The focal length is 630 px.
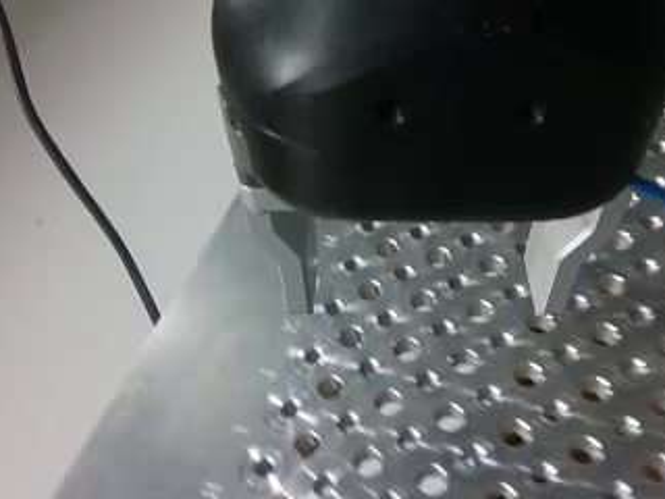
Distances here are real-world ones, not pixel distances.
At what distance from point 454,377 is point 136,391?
0.357 ft

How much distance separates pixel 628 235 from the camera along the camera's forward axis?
8.59 inches

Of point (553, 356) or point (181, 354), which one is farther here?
point (181, 354)

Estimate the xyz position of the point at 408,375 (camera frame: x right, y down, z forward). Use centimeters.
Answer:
(2.5, 4.1, 20.4)

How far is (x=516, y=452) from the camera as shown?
182 mm

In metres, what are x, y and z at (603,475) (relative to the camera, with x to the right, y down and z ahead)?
(0.077, 0.064, 0.173)

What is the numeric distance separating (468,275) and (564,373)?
48mm

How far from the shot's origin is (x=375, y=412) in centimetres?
19.9

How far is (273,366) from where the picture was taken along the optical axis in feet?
0.709

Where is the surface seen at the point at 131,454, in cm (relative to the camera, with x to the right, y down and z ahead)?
(-6.4, 6.6, 20.8)

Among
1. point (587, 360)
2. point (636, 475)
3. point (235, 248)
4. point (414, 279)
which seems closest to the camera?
point (636, 475)

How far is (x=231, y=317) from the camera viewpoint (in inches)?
9.15

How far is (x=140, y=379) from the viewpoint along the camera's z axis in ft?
0.737

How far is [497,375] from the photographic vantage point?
7.77 inches

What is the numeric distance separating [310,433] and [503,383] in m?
0.063

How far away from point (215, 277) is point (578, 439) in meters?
0.142

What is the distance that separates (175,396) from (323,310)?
0.057 meters

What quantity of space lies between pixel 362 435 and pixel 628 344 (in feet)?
0.292

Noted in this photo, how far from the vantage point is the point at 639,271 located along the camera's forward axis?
0.210 m

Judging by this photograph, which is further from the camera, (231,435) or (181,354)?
(181,354)

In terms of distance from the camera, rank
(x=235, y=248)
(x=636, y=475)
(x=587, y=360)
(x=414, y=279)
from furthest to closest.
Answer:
(x=235, y=248) → (x=414, y=279) → (x=587, y=360) → (x=636, y=475)

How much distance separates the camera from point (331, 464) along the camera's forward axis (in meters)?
0.192

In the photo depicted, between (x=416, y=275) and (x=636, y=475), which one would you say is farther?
(x=416, y=275)
